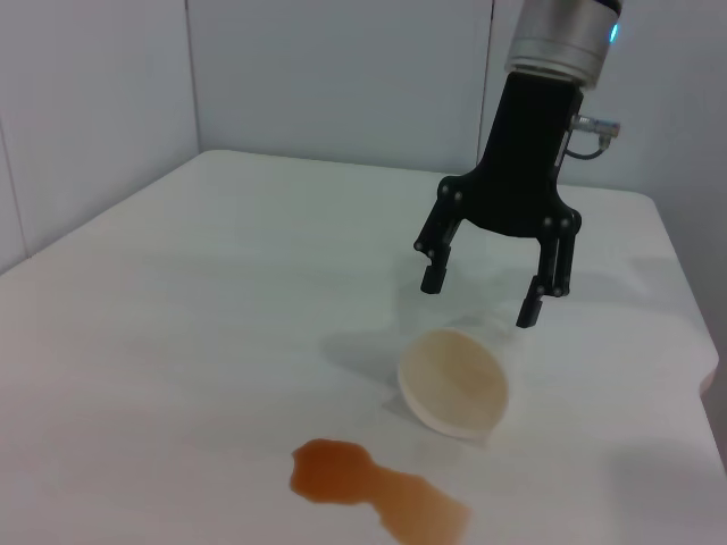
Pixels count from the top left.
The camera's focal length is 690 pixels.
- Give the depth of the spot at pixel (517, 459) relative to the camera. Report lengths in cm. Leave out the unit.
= 42.1
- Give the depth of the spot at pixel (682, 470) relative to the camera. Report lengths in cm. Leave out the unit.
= 42.0
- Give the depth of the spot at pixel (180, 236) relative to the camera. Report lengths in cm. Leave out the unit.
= 69.4
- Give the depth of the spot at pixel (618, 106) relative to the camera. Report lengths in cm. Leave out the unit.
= 82.6
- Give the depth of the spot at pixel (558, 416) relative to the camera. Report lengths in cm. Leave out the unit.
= 46.0
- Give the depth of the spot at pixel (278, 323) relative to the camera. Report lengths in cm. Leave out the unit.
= 55.1
